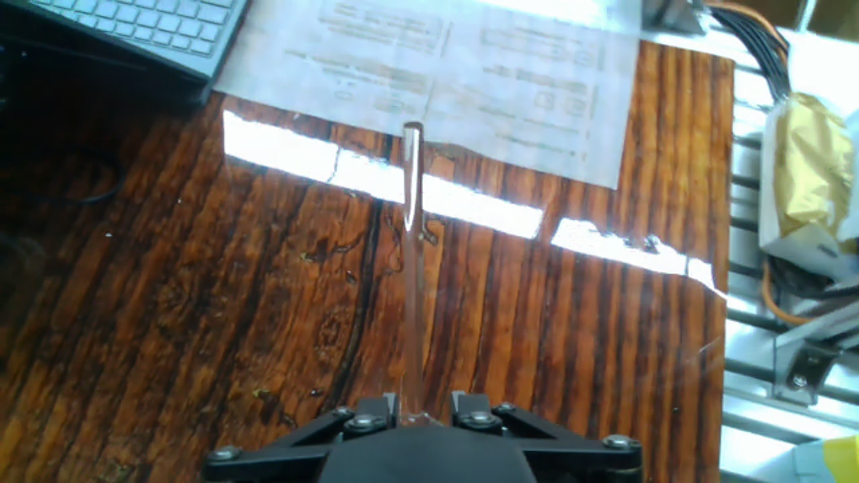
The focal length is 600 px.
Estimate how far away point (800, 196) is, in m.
0.428
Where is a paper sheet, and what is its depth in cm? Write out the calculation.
Location: (512, 79)
Edge pixels: (239, 34), (629, 94)
Size in pixels = sqrt((629 - 239)^2 + (94 - 34)^2) = 395 px
True size: about 34.1 cm
Distance = focal length * true size / size in pixels = 600 * 34.1 / 395 = 51.8 cm
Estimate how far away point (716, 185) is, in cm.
49.5
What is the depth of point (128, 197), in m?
0.465
